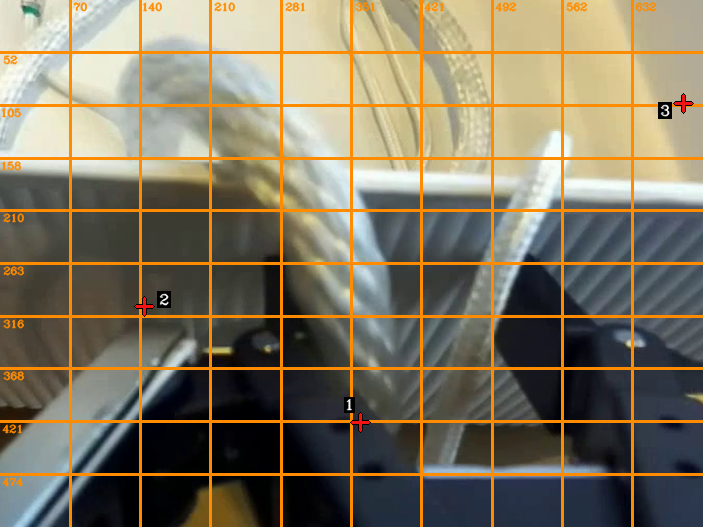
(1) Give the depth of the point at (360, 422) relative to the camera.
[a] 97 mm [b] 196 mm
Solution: a
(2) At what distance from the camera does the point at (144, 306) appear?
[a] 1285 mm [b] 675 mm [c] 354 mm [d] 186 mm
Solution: d
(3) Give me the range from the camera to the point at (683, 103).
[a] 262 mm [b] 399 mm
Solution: b
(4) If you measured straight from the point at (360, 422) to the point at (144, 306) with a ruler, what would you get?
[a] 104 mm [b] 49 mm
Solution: a
